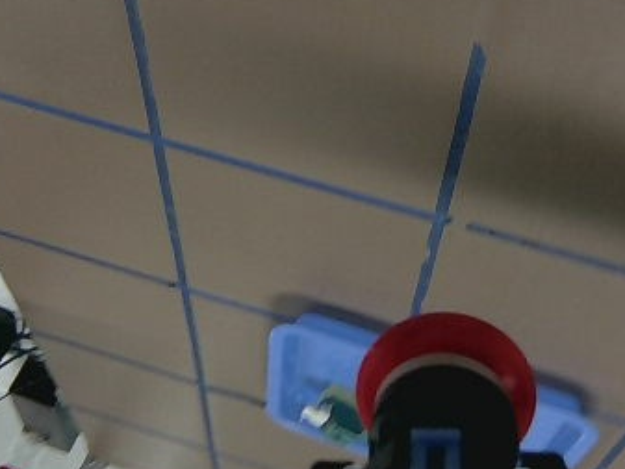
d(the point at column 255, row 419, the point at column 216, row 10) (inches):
28
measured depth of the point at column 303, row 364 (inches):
38
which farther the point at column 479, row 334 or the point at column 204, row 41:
point at column 204, row 41
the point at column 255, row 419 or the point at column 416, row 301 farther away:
point at column 255, row 419
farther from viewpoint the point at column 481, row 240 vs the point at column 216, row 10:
point at column 481, row 240
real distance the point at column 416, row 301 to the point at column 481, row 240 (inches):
5
